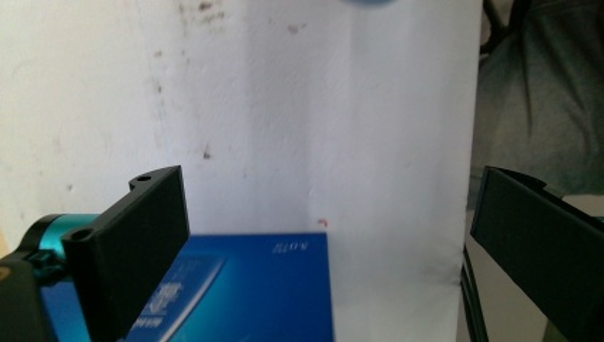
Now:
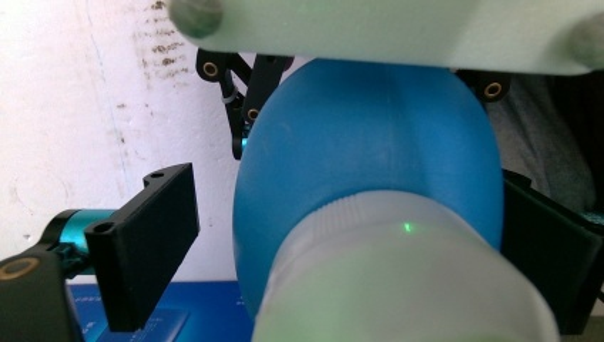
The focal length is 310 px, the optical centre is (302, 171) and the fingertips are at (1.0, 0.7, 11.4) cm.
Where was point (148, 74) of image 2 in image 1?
[185, 20]
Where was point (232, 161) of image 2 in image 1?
[268, 109]
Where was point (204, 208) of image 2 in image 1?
[239, 158]
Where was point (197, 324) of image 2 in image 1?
[235, 268]
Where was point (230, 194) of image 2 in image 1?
[264, 143]
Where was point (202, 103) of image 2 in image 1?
[238, 49]
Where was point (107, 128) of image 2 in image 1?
[145, 77]
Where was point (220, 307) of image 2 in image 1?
[257, 254]
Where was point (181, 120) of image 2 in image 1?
[217, 67]
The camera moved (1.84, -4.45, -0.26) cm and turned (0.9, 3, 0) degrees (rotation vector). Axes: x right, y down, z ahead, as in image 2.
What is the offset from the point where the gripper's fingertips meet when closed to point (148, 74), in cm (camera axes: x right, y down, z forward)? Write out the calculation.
In image 1: (185, 20)
Lens distortion: small
Corrected for the turn = (185, 20) rotated by (-0.9, -3, 0) degrees = (167, 23)
Disparity in y = 23 - 74 = -51 px
Pixels from centre = 23 - 171 = -148 px
Depth = (focal length * move down - pixels from centre * move ahead) / disparity = (310 * (-4.45) - (-148) * (-0.26)) / (-51) = (-1379.5 - 38.48) / (-51) = -1417.98 / (-51) = 27.8 cm
Right of the camera = (x - centre x) * depth / focal length = (148 - 302) * 27.8 / 310 = -13.8 cm
Down from the camera = (y - centre y) * depth / focal length = (74 - 171) * 27.8 / 310 = -8.7 cm
From the fingertips = (right, down, depth) - fingertips = (-13.8, -8.7, 27.8) - (1.0, 0.7, 11.4) = (-14.8, -9.4, 16.4) cm
Is that point where the fingertips would close? no
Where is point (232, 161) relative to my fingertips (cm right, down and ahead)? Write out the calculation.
In image 1: (268, 109)
Lens distortion: small
Corrected for the turn = (268, 109) rotated by (-0.9, -3, 0) degrees = (252, 114)
Disparity in y = 114 - 161 = -47 px
Pixels from centre = 114 - 171 = -57 px
Depth = (focal length * move down - pixels from centre * move ahead) / disparity = (310 * (-4.45) - (-57) * (-0.26)) / (-47) = (-1379.5 - 14.82) / (-47) = -1394.32 / (-47) = 29.7 cm
Right of the camera = (x - centre x) * depth / focal length = (232 - 302) * 29.7 / 310 = -6.7 cm
Down from the camera = (y - centre y) * depth / focal length = (161 - 171) * 29.7 / 310 = -1.0 cm
From the fingertips = (right, down, depth) - fingertips = (-6.7, -1.0, 29.7) - (1.0, 0.7, 11.4) = (-7.7, -1.7, 18.3) cm
Is that point where the fingertips would close? no
